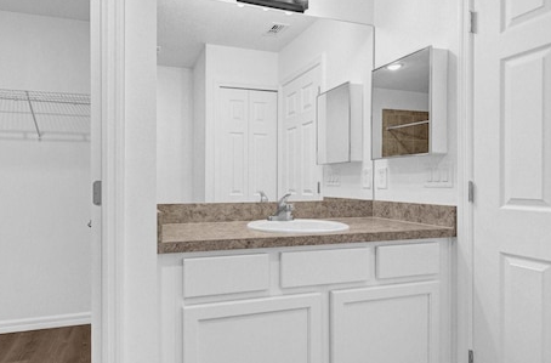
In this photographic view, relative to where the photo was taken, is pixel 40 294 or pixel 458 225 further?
pixel 40 294

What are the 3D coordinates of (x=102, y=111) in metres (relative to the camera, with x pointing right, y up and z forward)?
(-0.55, 0.22, 1.21)

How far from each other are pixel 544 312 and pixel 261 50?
1687 millimetres

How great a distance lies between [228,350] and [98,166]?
31.3 inches

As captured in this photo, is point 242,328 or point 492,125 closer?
point 242,328

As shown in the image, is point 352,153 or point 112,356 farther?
point 352,153

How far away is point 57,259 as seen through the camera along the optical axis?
9.49ft

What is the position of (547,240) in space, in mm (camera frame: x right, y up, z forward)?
(955, -210, 1513)

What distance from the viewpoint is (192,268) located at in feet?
4.43

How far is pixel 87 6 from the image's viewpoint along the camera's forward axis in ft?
8.97

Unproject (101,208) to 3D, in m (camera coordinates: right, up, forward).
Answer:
(-0.57, -0.09, 1.24)

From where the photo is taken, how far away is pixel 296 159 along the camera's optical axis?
2.25 m

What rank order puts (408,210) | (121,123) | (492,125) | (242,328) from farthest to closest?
(408,210)
(492,125)
(242,328)
(121,123)

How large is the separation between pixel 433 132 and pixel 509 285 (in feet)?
2.28

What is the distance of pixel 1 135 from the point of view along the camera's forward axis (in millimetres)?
2715

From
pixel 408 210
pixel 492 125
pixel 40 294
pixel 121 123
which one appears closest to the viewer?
pixel 121 123

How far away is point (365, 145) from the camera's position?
235 cm

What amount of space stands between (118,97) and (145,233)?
0.44m

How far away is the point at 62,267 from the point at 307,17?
2503 millimetres

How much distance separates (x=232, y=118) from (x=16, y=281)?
2113 millimetres

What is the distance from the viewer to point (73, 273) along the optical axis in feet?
9.65

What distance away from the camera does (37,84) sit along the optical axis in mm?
2818

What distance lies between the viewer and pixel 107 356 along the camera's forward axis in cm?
121
